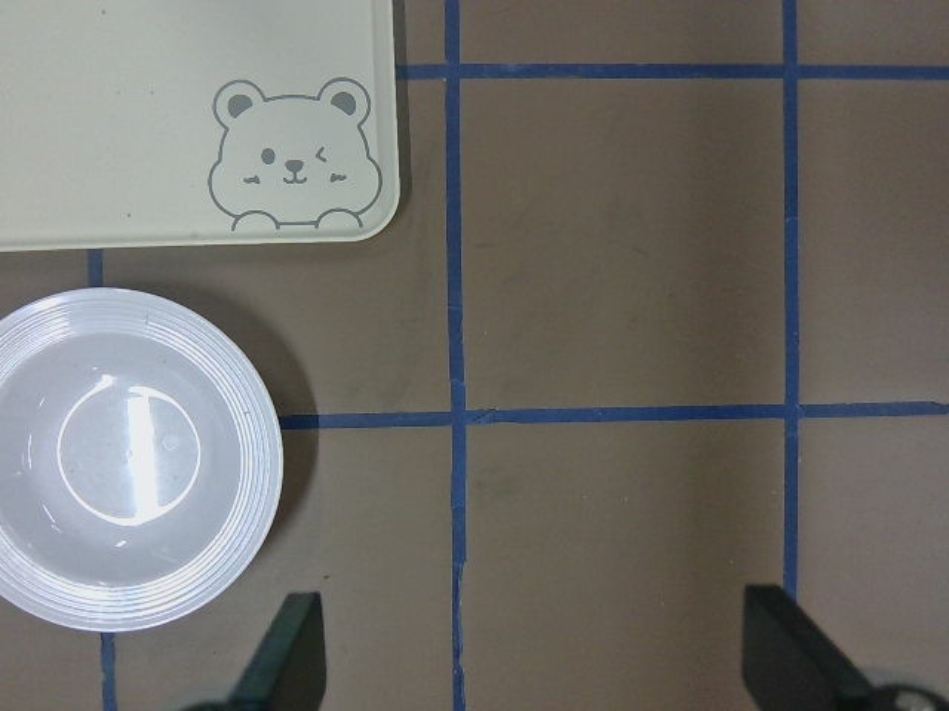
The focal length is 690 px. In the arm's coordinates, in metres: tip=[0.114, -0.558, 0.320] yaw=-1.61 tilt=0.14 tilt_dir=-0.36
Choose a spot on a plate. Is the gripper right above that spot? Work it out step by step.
Plate: pixel (143, 455)
Where the gripper would land: (477, 449)
Offset right in the picture ≈ -0.227 m
Offset up in the picture ≈ 0.003 m
Picture right, in the arm's axes = (cos(yaw), sin(yaw)) = (cos(-1.61), sin(-1.61)) = (-0.039, -0.999)
Picture up, in the arm's axes = (-sin(yaw), cos(yaw)) = (0.999, -0.039)
Move = offset right × picture right + offset up × picture up = -0.227 × (-0.039, -0.999) + 0.003 × (0.999, -0.039) = (0.012, 0.227) m
Goal = tip + move = (0.114, -0.558) + (0.012, 0.227) = (0.126, -0.331) m
Length of the move = √(0.012² + 0.227²) = 0.227 m
Lined up (within 0.02 m)? 0.227 ≥ 0.02, so no
